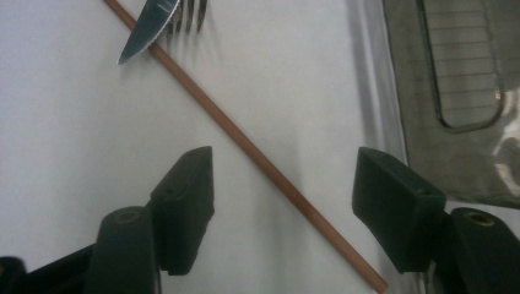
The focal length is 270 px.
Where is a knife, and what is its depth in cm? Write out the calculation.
Position in the image: (149, 21)
Endpoints: (137, 26), (156, 36)
Size in the image = √((156 - 137)² + (36 - 26)²) = 21 px
Real size ≈ 1.0 cm
Depth = focal length · real size / size in the image = 270 · 1.0 / 21 = 12.9 cm
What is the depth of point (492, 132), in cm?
10.1
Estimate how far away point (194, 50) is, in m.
0.152
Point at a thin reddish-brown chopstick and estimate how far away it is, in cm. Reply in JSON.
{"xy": [309, 211], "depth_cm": 14.7}
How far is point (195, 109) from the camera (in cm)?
14.9
